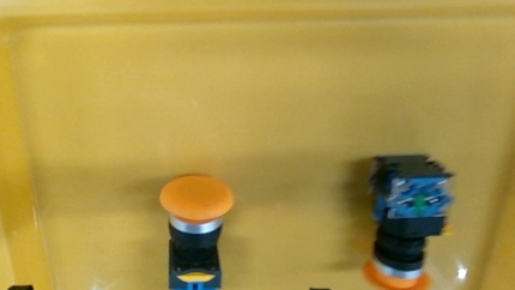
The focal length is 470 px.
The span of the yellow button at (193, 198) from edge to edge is 4 centimetres.
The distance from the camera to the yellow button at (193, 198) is 25 centimetres.
